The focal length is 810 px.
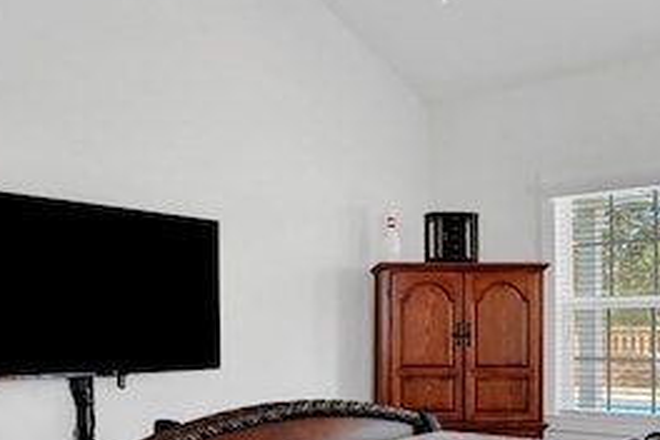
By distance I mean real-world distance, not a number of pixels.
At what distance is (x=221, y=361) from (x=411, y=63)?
7.72 ft

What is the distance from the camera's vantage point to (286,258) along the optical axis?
14.7ft

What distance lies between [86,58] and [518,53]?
8.28 ft

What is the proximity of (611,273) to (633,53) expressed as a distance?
48.2 inches

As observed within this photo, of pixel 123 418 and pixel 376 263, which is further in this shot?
pixel 376 263

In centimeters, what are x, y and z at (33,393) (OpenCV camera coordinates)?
(-123, 72, 324)

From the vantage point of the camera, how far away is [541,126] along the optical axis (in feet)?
16.9

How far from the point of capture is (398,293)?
4622 millimetres

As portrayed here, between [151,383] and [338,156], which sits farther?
[338,156]

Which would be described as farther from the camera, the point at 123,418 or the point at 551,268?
the point at 551,268

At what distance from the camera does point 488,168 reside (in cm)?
534

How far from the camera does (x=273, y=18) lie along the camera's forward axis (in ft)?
15.3

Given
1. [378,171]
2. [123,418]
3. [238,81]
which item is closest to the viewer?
[123,418]

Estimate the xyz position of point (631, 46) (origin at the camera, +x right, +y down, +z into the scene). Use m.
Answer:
(1.63, -0.92, 4.72)

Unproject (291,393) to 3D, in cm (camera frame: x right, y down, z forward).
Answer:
(-22, 97, 441)

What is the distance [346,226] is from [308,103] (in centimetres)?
74

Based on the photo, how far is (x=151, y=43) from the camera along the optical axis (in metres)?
3.96

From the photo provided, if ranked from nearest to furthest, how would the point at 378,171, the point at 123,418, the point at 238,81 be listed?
1. the point at 123,418
2. the point at 238,81
3. the point at 378,171

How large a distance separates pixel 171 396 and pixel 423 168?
2555 millimetres

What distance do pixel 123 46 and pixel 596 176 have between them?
275 centimetres

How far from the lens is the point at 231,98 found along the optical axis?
4329 millimetres

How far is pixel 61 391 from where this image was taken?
3347mm

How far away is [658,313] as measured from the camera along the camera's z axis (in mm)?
4669
